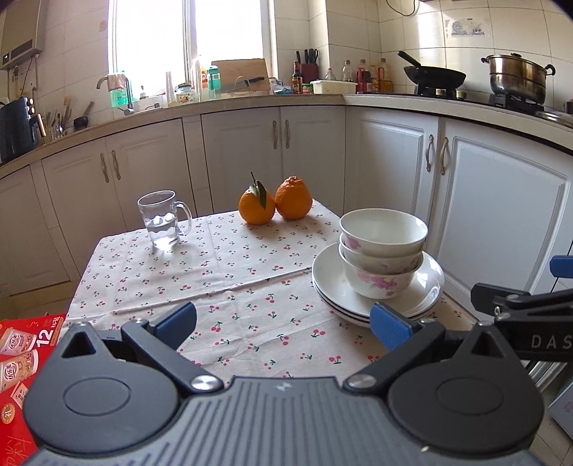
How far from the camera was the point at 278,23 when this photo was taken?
136.6 centimetres

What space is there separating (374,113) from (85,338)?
1309mm

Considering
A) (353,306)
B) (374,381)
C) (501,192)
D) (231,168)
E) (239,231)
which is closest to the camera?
(374,381)

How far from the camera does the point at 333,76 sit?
138.9 centimetres

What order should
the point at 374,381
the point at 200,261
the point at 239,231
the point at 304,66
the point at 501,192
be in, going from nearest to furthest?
the point at 374,381, the point at 200,261, the point at 239,231, the point at 501,192, the point at 304,66

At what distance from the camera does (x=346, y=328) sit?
0.313 meters

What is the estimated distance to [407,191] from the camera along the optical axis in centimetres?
105.3

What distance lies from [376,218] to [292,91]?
150.9 centimetres

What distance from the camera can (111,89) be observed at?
3.477 feet

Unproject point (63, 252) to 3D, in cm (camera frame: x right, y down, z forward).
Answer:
(-117.3, 6.0, 105.9)

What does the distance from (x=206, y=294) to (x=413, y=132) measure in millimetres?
974

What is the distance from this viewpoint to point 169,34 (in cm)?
124.5

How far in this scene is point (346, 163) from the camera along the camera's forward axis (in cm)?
145.1

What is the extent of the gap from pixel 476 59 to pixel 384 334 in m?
1.520

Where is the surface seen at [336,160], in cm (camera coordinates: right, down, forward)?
(29.5, -45.1, 143.4)

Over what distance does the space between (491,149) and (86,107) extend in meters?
2.022

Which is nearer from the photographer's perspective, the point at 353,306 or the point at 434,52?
the point at 353,306

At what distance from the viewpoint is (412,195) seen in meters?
1.031

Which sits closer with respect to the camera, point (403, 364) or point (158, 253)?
point (403, 364)

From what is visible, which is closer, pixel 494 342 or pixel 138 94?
pixel 494 342

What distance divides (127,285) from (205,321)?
178mm

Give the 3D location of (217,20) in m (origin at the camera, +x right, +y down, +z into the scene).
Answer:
(-0.448, -1.482, 1.296)

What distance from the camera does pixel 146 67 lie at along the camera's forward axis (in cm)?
128.3
